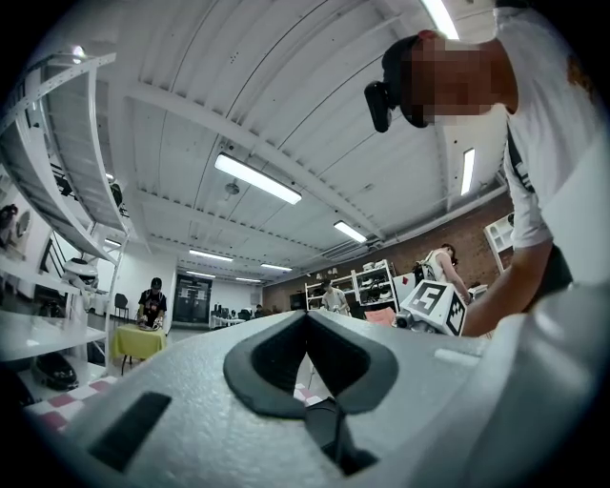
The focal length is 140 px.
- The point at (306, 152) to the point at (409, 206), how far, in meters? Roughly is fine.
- 2.52 m.
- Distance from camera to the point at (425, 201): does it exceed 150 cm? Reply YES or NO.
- YES.
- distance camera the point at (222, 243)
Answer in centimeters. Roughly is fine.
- 346 cm.
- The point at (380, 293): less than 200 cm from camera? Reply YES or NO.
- NO.
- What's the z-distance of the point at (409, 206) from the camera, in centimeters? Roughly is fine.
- 271 cm.
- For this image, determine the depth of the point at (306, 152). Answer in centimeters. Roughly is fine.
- 167 cm.
